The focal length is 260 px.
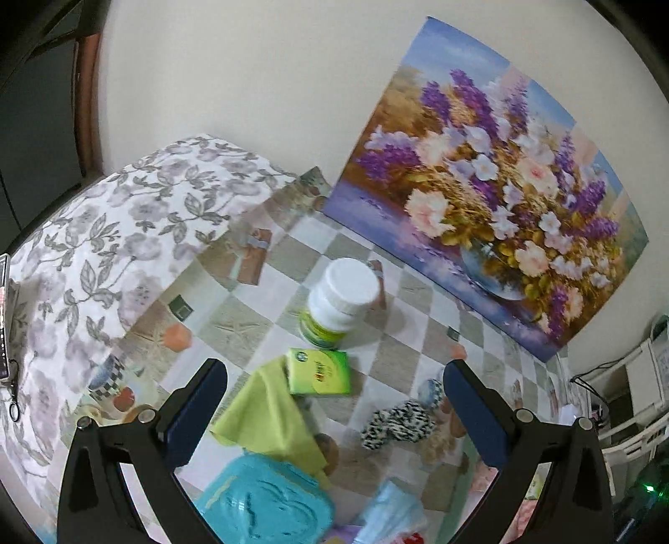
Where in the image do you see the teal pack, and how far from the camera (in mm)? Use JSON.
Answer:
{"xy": [268, 502], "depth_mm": 114}

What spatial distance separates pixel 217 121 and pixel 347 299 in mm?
553

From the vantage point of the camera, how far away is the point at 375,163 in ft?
1.169

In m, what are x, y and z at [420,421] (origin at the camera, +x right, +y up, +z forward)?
(0.086, -0.131, 0.219)

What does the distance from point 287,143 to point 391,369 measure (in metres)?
0.455

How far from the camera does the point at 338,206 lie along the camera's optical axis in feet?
1.353

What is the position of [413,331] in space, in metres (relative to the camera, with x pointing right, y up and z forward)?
(0.113, -0.062, 0.348)

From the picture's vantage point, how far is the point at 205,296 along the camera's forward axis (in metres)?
0.263

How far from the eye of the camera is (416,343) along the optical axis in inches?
13.30

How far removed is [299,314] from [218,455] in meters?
0.185

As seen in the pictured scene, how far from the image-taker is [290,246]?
1.177 ft

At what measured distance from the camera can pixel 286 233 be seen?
37.0cm

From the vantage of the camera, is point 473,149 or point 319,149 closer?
point 473,149

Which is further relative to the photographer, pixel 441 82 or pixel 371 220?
pixel 371 220

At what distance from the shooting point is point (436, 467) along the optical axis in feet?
0.788

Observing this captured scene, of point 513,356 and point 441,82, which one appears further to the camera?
point 513,356

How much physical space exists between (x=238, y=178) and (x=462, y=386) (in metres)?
0.462

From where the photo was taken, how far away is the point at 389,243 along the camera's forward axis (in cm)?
41.8
